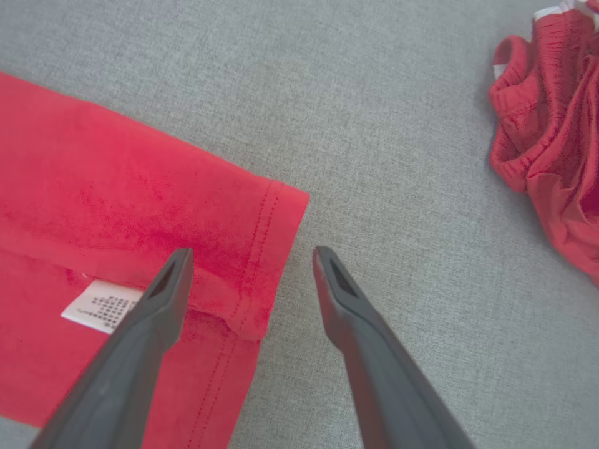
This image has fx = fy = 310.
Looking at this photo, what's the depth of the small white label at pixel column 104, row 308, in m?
0.110 m.
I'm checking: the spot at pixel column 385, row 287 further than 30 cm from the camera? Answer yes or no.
No.
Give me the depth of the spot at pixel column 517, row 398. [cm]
19.0 cm.
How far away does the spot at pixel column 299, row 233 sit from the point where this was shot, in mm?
167 mm.
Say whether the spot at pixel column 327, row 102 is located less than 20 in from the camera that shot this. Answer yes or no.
Yes.
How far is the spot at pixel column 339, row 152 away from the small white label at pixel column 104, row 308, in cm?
14.4 cm.
